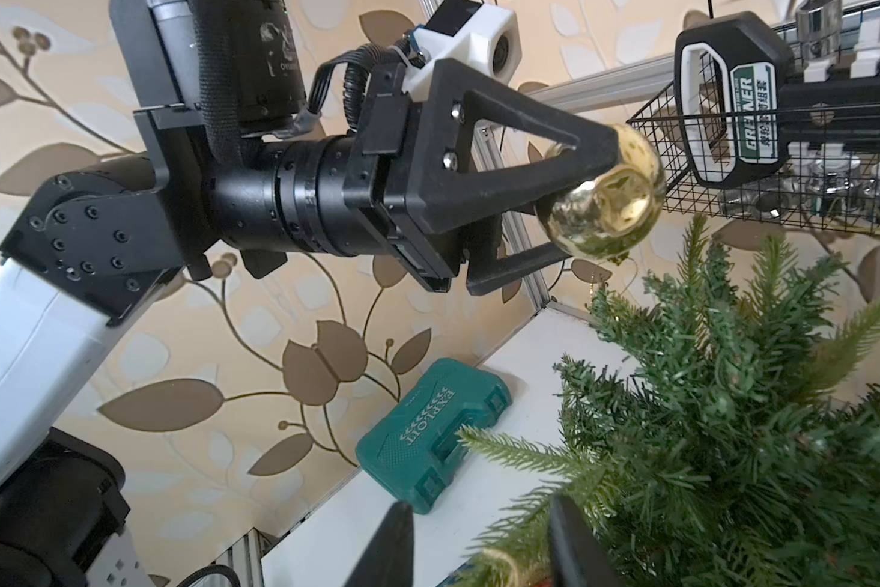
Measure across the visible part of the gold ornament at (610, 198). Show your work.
Real size ~ 3.4 cm
Edge pixels: (587, 181), (651, 229)
Size in the image = sqrt((651 - 587)**2 + (229 - 181)**2) = 80 px
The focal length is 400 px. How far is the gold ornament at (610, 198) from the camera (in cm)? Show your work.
Depth = focal length * real size / size in the image = 400 * 3.4 / 80 = 17.0 cm
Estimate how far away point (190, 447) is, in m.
0.674
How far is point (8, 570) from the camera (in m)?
0.266
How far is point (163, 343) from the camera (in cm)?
62.2
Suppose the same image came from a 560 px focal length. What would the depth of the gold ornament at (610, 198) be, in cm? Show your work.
Depth = focal length * real size / size in the image = 560 * 3.4 / 80 = 23.8 cm
